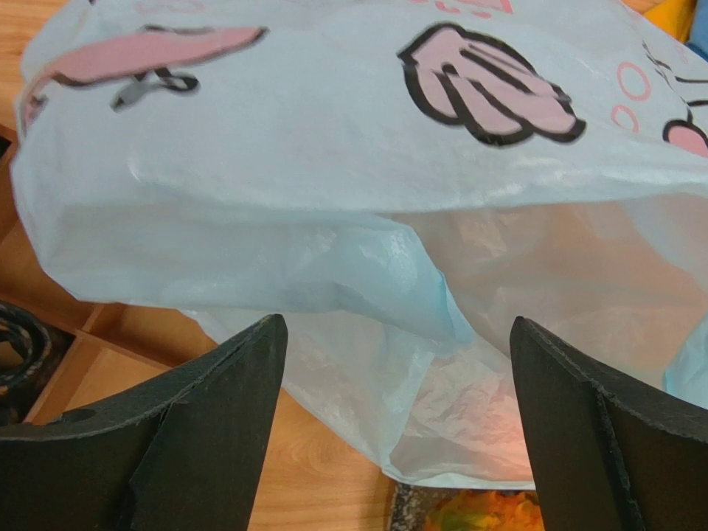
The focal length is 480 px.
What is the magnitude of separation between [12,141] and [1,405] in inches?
5.87

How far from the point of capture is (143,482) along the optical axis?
71mm

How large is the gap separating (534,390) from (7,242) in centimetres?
33.9

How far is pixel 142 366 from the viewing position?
12.78 inches

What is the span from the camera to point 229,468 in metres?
0.10

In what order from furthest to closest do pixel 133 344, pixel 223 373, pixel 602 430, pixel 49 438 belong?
pixel 133 344 > pixel 223 373 > pixel 602 430 > pixel 49 438

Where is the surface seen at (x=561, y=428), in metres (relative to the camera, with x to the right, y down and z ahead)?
(0.046, 0.036, 0.100)

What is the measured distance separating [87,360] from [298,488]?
0.526ft

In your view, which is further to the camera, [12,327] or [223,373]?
[12,327]

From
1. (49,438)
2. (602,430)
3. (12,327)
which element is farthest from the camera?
(12,327)

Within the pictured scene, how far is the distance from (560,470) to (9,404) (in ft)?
0.92

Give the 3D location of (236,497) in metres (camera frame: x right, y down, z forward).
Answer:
(-0.026, 0.052, 0.110)

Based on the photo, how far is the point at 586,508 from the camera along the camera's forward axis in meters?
0.09

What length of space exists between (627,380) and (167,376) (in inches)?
3.71

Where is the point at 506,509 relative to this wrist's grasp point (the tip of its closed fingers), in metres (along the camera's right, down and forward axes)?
(0.086, 0.139, 0.153)

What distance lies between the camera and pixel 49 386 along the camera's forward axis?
27.5 cm

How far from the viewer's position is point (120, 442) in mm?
66

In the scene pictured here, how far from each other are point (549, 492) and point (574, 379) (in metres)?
0.03

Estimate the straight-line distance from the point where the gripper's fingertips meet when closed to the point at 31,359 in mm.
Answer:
220

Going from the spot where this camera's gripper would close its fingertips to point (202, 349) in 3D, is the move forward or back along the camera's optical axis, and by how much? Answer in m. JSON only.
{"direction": "forward", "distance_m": 0.188}

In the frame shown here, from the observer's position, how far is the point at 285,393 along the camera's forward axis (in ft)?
1.13

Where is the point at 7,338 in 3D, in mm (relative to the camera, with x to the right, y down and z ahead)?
(-182, 38, 269)

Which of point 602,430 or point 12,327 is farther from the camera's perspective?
point 12,327

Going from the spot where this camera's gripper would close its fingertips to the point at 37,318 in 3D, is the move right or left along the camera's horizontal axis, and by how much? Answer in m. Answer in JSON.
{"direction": "left", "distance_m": 0.181}

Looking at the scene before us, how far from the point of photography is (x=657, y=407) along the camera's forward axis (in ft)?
0.25

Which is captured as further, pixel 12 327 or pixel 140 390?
pixel 12 327

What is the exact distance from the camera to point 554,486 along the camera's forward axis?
0.10 metres
